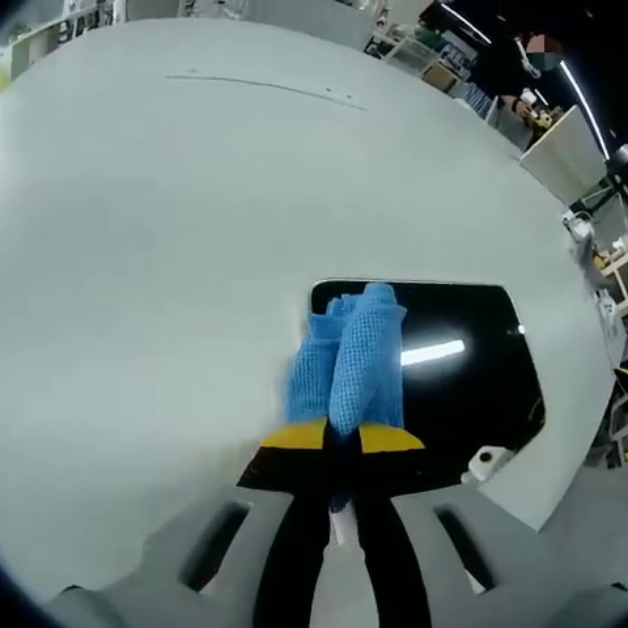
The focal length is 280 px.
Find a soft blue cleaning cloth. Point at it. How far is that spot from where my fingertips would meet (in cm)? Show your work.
Where the fingertips would meet: pixel (329, 417), depth ≈ 12.4 cm
Soft blue cleaning cloth: pixel (346, 378), depth ≈ 11.9 cm
Ahead = object depth − fingertip depth = 11.9 − 12.4 = -0.5 cm
Right of the fingertips ≈ 0.7 cm
Down from the fingertips ≈ -2.0 cm
Distance = √(ahead² + right² + down²) = √((-0.5)² + 0.7² + (-2.0)²) = 2.2 cm
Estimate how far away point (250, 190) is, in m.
0.178
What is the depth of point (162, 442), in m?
0.098
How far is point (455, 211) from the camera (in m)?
0.300
